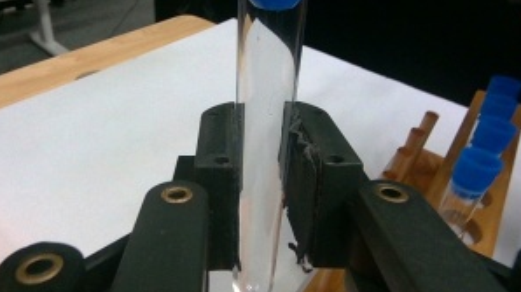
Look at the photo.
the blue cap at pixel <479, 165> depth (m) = 0.161
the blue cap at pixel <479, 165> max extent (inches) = 0.9
